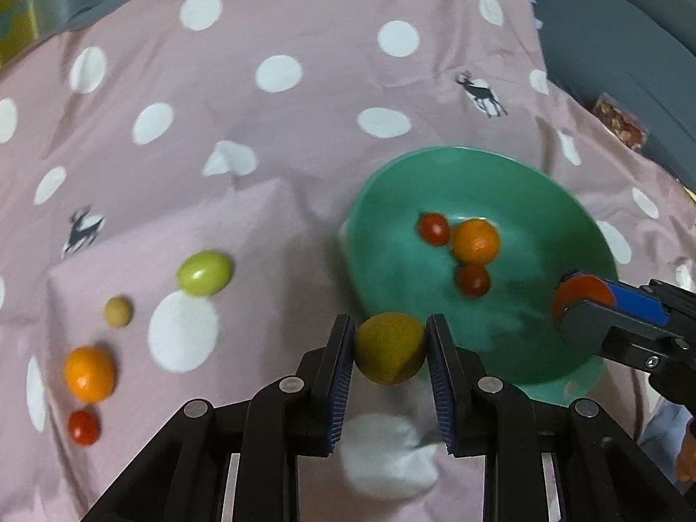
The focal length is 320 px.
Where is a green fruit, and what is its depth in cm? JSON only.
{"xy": [205, 273], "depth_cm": 22.1}
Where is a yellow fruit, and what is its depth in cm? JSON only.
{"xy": [389, 344], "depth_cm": 10.5}
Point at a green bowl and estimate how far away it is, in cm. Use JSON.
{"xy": [550, 237], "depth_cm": 27.8}
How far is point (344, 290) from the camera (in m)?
0.229
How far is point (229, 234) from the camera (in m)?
0.261
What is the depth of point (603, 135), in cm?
50.3
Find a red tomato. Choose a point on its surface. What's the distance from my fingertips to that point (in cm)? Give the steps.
Where the fingertips would meet: pixel (390, 323), depth ≈ 13.1 cm
Red tomato: pixel (433, 228), depth ≈ 28.6 cm
Ahead = object depth − fingertip depth = 28.6 − 13.1 = 15.5 cm
Right of the fingertips ≈ 3.8 cm
Down from the fingertips ≈ -4.5 cm
Straight-line distance = √(ahead² + right² + down²) = √(15.5² + 3.8² + (-4.5)²) = 16.6 cm
